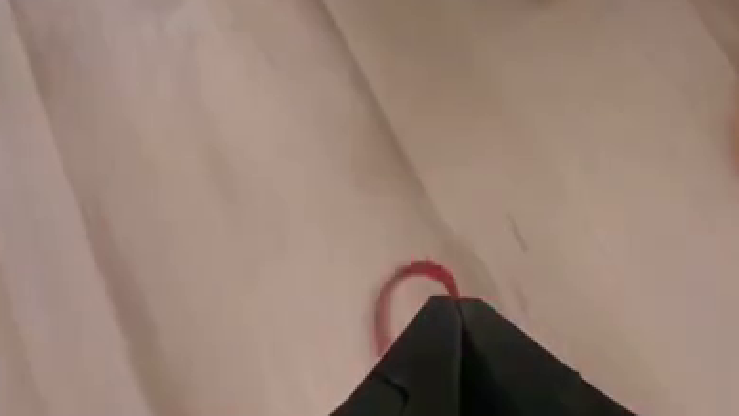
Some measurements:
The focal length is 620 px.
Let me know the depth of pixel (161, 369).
24.9 cm.
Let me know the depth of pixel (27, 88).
30.3 cm.
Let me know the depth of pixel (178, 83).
27.5 cm.
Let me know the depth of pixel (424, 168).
23.2 cm.
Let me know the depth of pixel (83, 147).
28.5 cm.
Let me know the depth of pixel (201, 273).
25.2 cm.
